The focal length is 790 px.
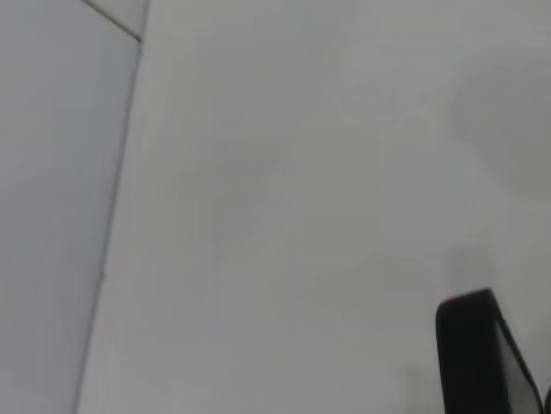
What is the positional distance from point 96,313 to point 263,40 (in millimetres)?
161

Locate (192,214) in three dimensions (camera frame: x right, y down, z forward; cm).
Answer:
(-4.1, 0.3, 38.4)

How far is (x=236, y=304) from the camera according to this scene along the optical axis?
13.78 inches

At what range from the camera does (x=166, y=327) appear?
36.8 centimetres

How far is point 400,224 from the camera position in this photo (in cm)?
31.7

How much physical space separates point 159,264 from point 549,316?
0.620 ft

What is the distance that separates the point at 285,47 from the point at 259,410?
176 millimetres

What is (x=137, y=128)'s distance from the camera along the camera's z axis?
430 millimetres

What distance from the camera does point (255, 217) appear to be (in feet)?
1.186

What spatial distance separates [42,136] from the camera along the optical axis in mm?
384

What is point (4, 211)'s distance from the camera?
14.21 inches

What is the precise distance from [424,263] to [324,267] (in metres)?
0.046

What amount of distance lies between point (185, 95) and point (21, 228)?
110mm

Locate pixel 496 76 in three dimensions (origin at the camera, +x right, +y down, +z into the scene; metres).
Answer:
(0.088, -0.052, 0.316)

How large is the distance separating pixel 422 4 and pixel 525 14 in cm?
4.9

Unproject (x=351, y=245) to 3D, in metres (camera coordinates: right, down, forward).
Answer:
(0.032, 0.016, 0.327)

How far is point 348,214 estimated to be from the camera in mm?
333

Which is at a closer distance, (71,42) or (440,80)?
(440,80)

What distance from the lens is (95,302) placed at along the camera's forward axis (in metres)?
0.397

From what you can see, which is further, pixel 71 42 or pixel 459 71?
pixel 71 42
